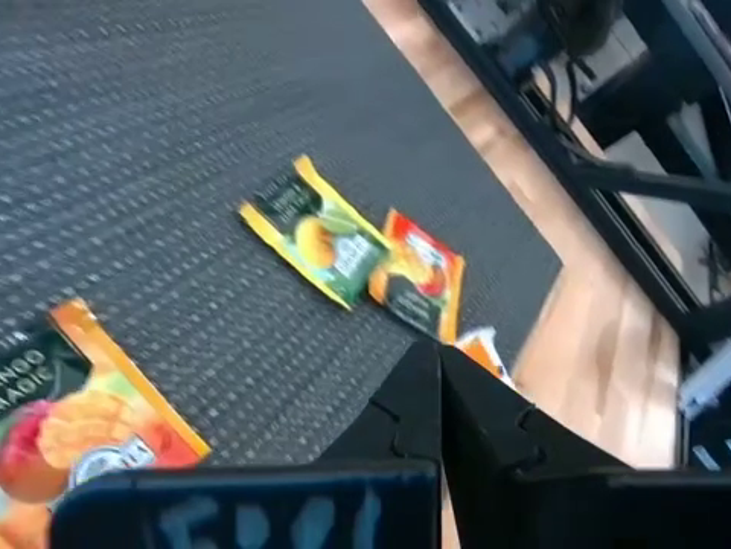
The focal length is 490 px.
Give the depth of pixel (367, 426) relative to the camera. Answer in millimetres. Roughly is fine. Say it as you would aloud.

Sixty-nine millimetres.

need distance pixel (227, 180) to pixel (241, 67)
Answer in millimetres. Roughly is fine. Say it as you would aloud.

Eighty-six millimetres.

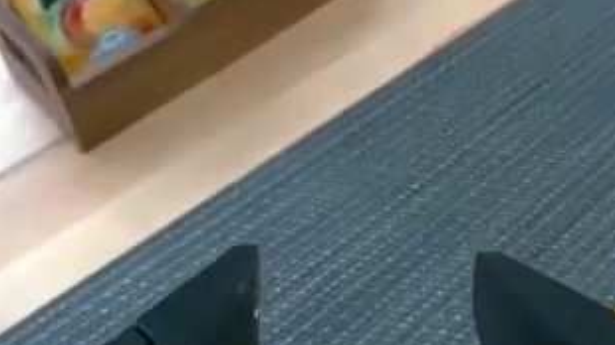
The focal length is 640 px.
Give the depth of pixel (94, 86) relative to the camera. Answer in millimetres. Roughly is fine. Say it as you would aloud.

Three hundred eighteen millimetres.

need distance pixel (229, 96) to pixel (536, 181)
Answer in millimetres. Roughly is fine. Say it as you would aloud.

One hundred seventy-nine millimetres.

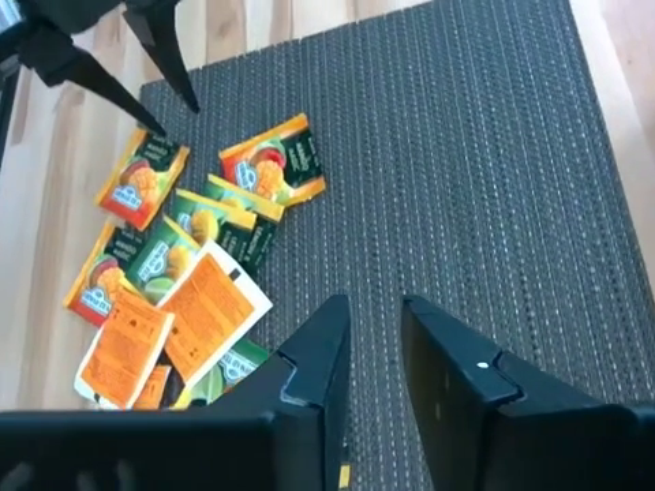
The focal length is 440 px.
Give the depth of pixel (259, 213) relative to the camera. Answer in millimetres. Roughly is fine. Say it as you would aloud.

Three hundred twenty-one millimetres.

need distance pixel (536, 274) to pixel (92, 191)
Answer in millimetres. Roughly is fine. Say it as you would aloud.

Three hundred sixty millimetres.

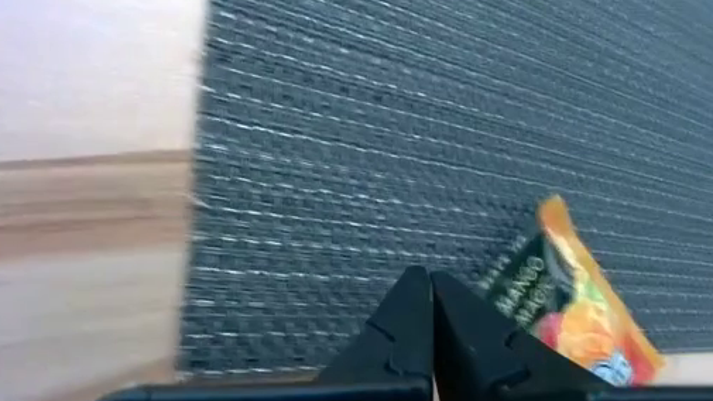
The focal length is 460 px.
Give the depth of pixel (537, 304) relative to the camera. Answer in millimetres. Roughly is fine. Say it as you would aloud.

One hundred thirty-one millimetres.

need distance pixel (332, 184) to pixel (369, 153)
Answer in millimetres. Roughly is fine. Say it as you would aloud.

Fifteen millimetres.

